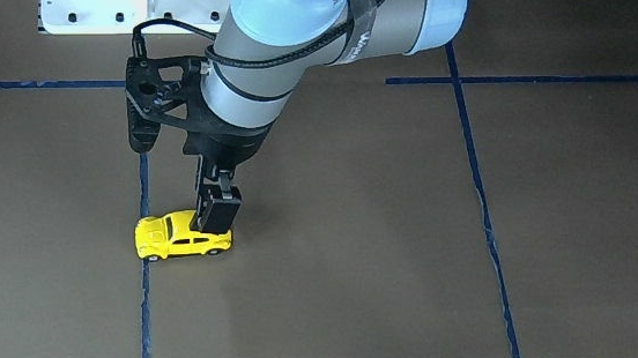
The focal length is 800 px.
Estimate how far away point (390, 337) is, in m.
0.871
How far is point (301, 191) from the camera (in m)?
0.942
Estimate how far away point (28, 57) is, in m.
1.009
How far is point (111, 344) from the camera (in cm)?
85.2
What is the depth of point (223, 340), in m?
0.857
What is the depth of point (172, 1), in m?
1.027
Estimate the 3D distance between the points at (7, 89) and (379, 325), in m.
0.531
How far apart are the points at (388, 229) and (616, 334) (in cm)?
27.3
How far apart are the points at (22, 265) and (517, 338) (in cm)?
55.3
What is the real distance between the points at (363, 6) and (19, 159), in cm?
48.9
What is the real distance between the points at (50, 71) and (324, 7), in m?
0.533
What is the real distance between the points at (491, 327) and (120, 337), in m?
0.408
